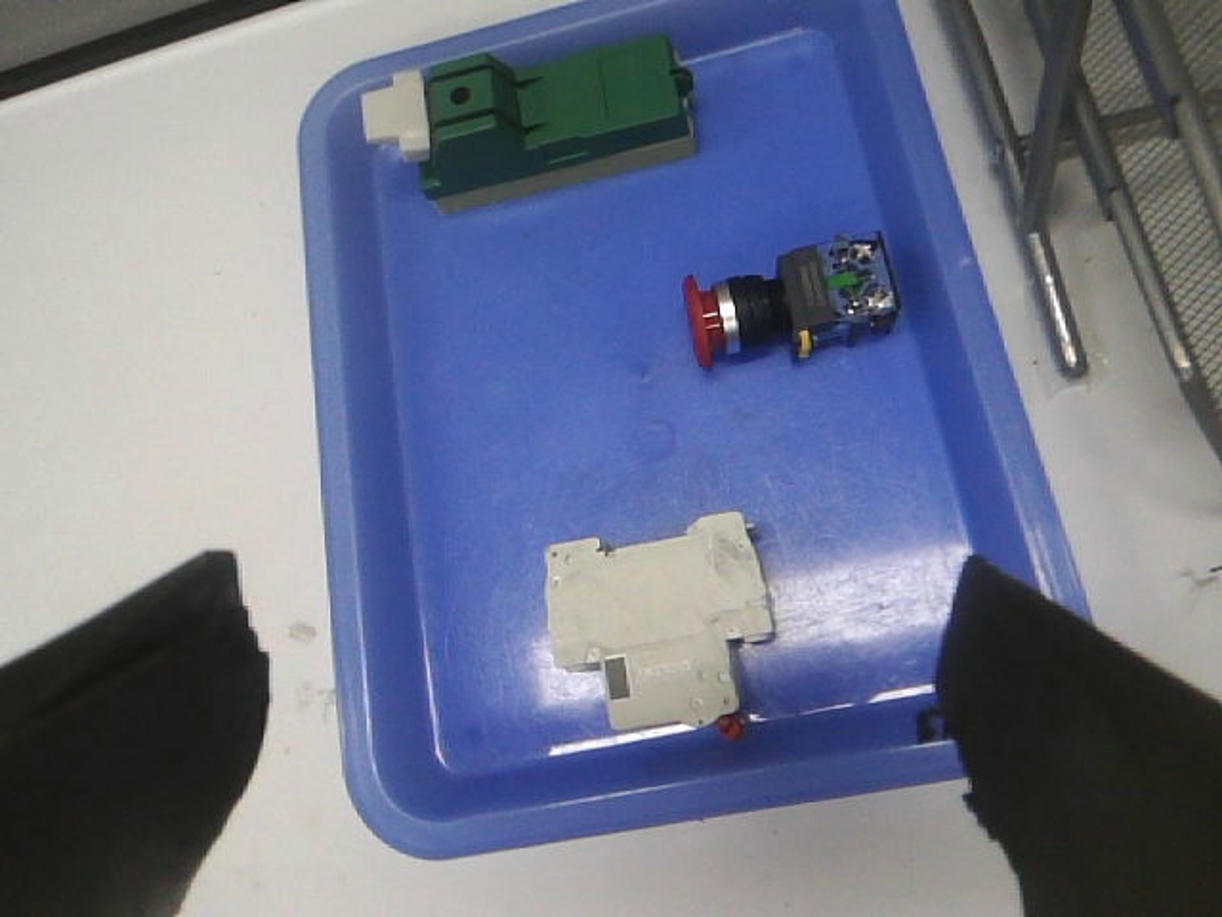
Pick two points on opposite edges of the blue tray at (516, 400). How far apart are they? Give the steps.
True span ≈ 25.5 cm
Edges: (323, 459), (1004, 354)
Apparent span = √((1004 - 323)² + (459 - 354)²) = 689 px
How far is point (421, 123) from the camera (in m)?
0.38
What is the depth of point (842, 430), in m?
0.36
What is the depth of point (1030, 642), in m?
0.08
